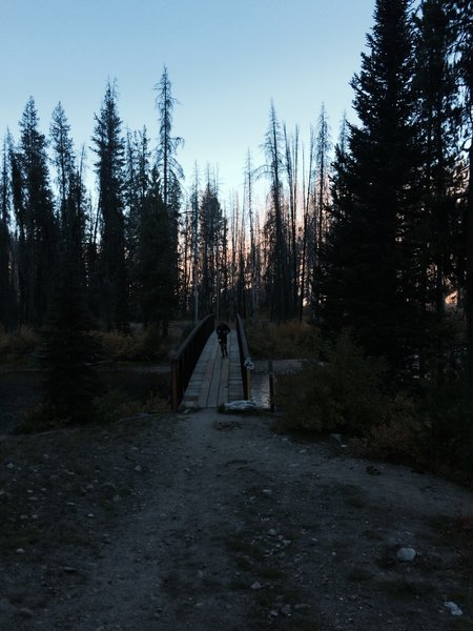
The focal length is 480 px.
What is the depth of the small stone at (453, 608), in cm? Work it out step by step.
Edge pixels: (446, 601), (459, 615)
Real span ≈ 14.2 cm
Span in pixels = √((459 − 446)² + (615 − 601)²) = 19 px
Depth = focal length × real span / span in pixels = 480 × 14.2 / 19 = 358.7 cm
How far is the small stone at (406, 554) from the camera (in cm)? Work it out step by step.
Edge pixels: (395, 555), (416, 555)
Real span ≈ 18.2 cm
Span in pixels = 416 − 395 = 21 px
Depth = focal length × real span / span in pixels = 480 × 18.2 / 21 = 416.0 cm
